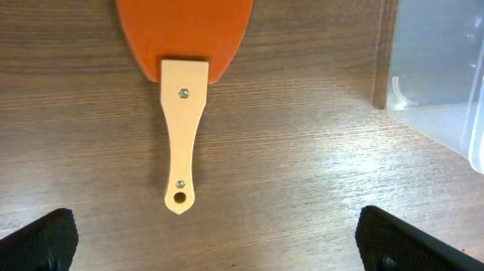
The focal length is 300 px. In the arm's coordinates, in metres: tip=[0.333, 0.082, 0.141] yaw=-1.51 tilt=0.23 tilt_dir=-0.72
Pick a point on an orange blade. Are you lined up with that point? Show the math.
Orange blade: pixel (184, 18)
Spot straight below the gripper: (187, 112)
Offset right in the image ~ -0.001 m
Offset up in the image ~ 0.066 m
Image right, in the arm's axes = (cos(yaw), sin(yaw)) = (cos(-1.51), sin(-1.51)) = (0.061, -0.998)
Image up, in the arm's axes = (-sin(yaw), cos(yaw)) = (0.998, 0.061)
Move = offset right * image right + offset up * image up = -0.001 * (0.061, -0.998) + 0.066 * (0.998, 0.061) = (0.066, 0.005) m
New position = tip + move = (0.333, 0.082) + (0.066, 0.005) = (0.399, 0.087) m
Distance to move = sqrt(0.066**2 + 0.005**2) = 0.066 m
Lined up (within 0.02 m)? 0.066 >= 0.02, so no
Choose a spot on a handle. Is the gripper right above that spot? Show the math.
Handle: pixel (184, 73)
Spot straight below the gripper: (187, 112)
Offset right in the image ~ -0.002 m
Offset up in the image ~ 0.029 m
Image right, in the arm's axes = (cos(yaw), sin(yaw)) = (cos(-1.51), sin(-1.51)) = (0.061, -0.998)
Image up, in the arm's axes = (-sin(yaw), cos(yaw)) = (0.998, 0.061)
Move = offset right * image right + offset up * image up = -0.002 * (0.061, -0.998) + 0.029 * (0.998, 0.061) = (0.029, 0.004) m
New position = tip + move = (0.333, 0.082) + (0.029, 0.004) = (0.362, 0.086) m
Distance to move = sqrt(0.029**2 + 0.004**2) = 0.029 m
Lined up (within 0.02 m)? 0.029 >= 0.02, so no
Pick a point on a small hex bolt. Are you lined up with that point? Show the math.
Small hex bolt: pixel (184, 93)
Spot straight below the gripper: (187, 112)
Offset right in the image ~ -0.002 m
Offset up in the image ~ 0.014 m
Image right, in the arm's axes = (cos(yaw), sin(yaw)) = (cos(-1.51), sin(-1.51)) = (0.061, -0.998)
Image up, in the arm's axes = (-sin(yaw), cos(yaw)) = (0.998, 0.061)
Move = offset right * image right + offset up * image up = -0.002 * (0.061, -0.998) + 0.014 * (0.998, 0.061) = (0.014, 0.003) m
New position = tip + move = (0.333, 0.082) + (0.014, 0.003) = (0.347, 0.085) m
Distance to move = sqrt(0.014**2 + 0.003**2) = 0.014 m
Lined up (within 0.02 m)? 0.014 < 0.02, so yes
